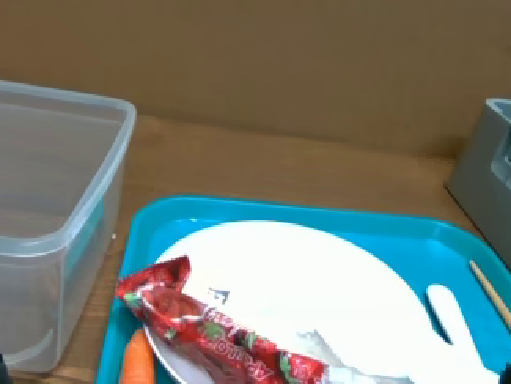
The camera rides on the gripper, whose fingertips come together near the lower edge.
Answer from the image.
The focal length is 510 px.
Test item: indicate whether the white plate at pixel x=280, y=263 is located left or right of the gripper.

Right.

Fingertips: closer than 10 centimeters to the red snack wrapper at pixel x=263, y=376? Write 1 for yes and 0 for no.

0

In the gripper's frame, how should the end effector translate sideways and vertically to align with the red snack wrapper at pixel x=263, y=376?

0.4 centimeters right, 11.3 centimeters down.

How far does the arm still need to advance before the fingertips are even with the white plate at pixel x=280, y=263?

~24.7 centimeters.

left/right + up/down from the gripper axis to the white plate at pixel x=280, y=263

1.8 centimeters right, 13.6 centimeters down.

